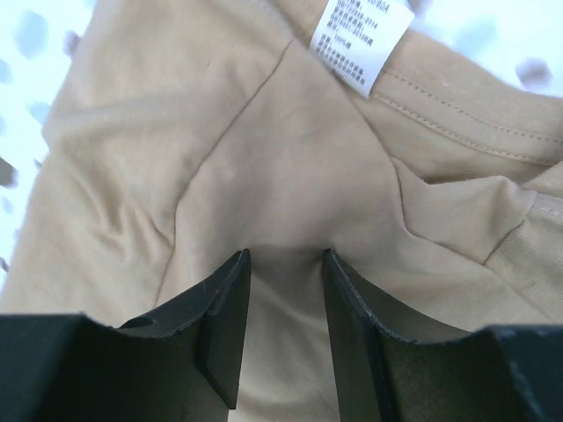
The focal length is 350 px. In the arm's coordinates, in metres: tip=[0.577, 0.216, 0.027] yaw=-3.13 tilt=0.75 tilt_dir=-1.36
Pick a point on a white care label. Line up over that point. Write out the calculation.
White care label: at (364, 40)
Spot straight below the gripper: (285, 258)
Offset right in the image ≈ 0.031 m
Offset up in the image ≈ 0.087 m
Image right, in the arm's axes = (cos(yaw), sin(yaw)) = (cos(-3.13), sin(-3.13)) = (-1.000, -0.012)
Image up, in the arm's axes = (-sin(yaw), cos(yaw)) = (0.012, -1.000)
Move = offset right · image right + offset up · image up = 0.031 · (-1.000, -0.012) + 0.087 · (0.012, -1.000) = (-0.030, -0.087) m
New position = tip + move = (0.577, 0.216) + (-0.030, -0.087) = (0.547, 0.129) m
Length of the move = √((-0.030)² + (-0.087)²) = 0.092 m
Lined up already (within 0.02 m)? 0.092 ≥ 0.02, so no
